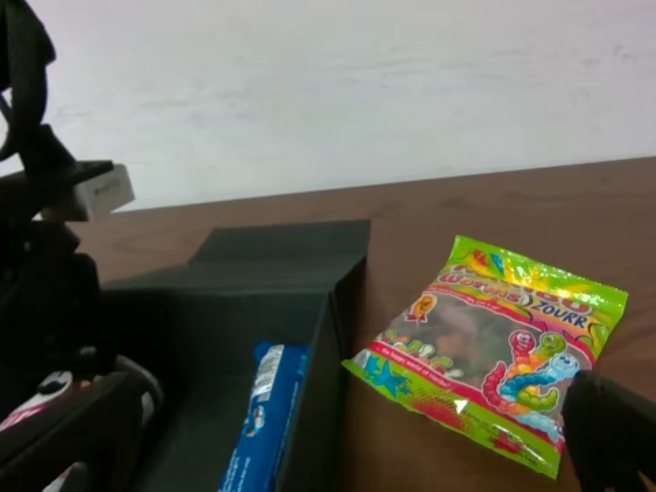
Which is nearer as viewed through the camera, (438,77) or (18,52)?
(18,52)

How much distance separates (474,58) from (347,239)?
0.269 metres

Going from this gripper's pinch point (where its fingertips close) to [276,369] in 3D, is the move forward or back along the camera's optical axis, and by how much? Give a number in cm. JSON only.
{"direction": "forward", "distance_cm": 17.9}

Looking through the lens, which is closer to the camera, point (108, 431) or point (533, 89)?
point (108, 431)

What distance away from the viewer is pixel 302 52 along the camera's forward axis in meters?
0.537

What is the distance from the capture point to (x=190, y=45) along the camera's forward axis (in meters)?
0.545

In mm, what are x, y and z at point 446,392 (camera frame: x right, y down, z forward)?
(73, 90, 270)

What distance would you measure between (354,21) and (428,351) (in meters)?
0.401

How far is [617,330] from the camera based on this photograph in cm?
31.6

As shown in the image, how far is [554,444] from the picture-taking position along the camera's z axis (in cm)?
23.5

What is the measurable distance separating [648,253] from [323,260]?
0.989ft

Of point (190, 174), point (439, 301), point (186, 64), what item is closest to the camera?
point (439, 301)

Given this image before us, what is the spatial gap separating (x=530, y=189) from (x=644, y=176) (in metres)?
0.134

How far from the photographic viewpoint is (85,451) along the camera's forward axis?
3.10 inches

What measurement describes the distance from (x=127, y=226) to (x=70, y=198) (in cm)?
39.2

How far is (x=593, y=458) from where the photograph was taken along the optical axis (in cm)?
8.2

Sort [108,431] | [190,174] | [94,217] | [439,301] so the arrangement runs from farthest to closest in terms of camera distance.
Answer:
[190,174] → [439,301] → [94,217] → [108,431]

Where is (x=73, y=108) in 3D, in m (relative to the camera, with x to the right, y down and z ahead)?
(-0.338, -0.183, 0.598)

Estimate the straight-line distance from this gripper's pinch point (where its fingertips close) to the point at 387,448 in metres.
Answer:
0.196

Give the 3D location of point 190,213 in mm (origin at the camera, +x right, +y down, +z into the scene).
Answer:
(-188, -44, 616)

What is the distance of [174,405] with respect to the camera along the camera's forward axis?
0.322 m

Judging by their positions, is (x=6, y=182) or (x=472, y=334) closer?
(x=6, y=182)

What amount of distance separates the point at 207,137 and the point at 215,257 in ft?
0.624

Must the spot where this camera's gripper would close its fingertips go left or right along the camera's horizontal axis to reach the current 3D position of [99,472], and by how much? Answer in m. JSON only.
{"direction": "left", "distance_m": 0.047}

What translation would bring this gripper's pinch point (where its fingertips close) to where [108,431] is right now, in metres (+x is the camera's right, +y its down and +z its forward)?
(-0.045, 0.001, -0.010)

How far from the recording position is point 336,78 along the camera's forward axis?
548 mm

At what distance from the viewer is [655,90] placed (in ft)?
1.705
